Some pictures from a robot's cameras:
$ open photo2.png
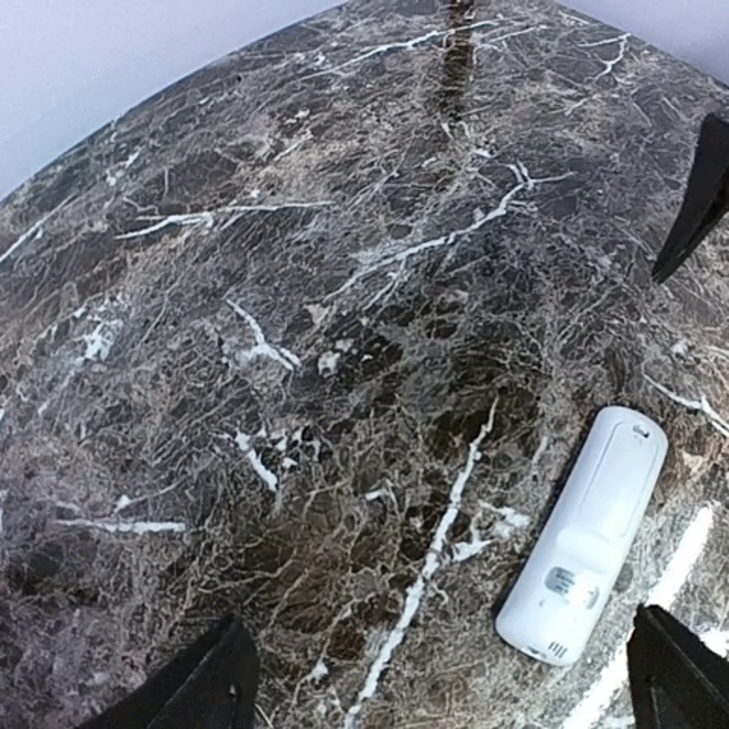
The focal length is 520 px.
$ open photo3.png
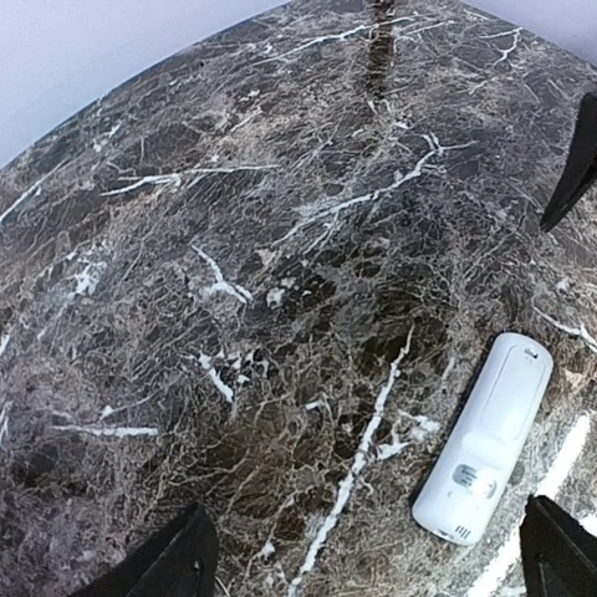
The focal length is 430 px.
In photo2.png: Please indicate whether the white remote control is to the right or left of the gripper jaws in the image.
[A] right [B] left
[A] right

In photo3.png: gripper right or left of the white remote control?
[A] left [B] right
[A] left

